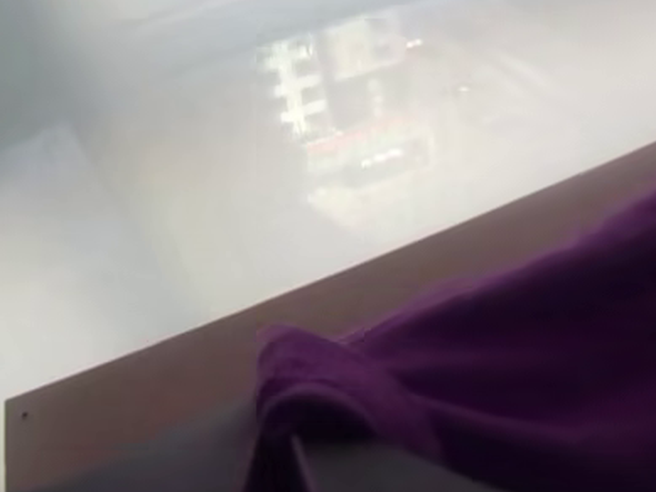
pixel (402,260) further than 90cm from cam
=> No.
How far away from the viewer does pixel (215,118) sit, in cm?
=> 55.7cm.
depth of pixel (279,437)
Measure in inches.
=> 3.5in.
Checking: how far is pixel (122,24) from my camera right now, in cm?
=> 47.3cm.
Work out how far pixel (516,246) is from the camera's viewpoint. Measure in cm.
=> 49.3cm.
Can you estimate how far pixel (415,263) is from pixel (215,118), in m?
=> 0.240m.
